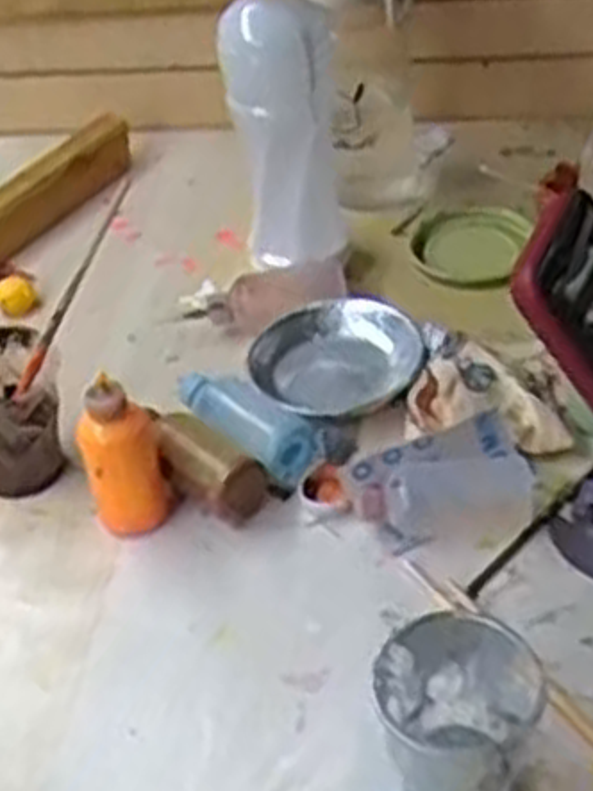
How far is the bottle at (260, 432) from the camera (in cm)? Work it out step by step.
Edge pixels: (192, 373), (310, 472)
Actual size ≈ 8.5 cm
Size in pixels = √((310 − 192)² + (472 − 373)²) = 154 px
Focal length ≈ 1260 px
Depth = focal length × actual size ÷ size in pixels = 1260 × 8.5 ÷ 154 = 69.5 cm
